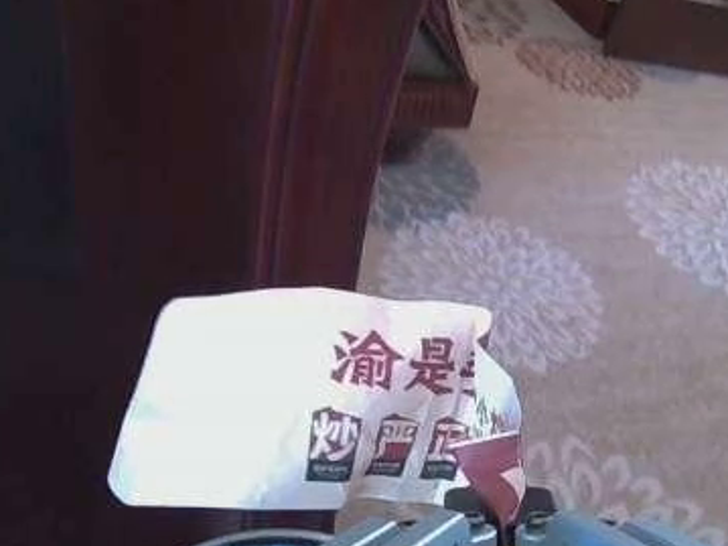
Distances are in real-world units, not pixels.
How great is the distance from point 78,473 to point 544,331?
642 millimetres

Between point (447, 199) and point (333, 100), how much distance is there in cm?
86.2

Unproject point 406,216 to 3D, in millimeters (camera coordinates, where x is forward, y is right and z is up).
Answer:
(1239, 69, 87)

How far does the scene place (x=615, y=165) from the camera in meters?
1.478

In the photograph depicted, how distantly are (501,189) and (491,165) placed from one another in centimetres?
7.4

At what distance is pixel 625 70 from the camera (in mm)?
1854

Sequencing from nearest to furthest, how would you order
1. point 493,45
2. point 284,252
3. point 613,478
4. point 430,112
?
point 284,252 < point 613,478 < point 430,112 < point 493,45

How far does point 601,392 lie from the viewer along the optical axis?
100.0 centimetres

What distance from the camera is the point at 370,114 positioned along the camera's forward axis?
1.497 feet

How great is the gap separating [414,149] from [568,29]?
0.834m

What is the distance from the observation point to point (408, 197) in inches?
50.19

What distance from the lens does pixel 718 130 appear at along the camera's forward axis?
1.684 m

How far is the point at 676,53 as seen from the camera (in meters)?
1.888

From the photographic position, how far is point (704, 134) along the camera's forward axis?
1653mm

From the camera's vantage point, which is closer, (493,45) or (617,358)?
(617,358)

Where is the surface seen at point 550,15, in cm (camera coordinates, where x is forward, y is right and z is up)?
(204.5, 48.5, 66.6)

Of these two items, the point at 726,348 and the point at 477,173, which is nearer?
the point at 726,348
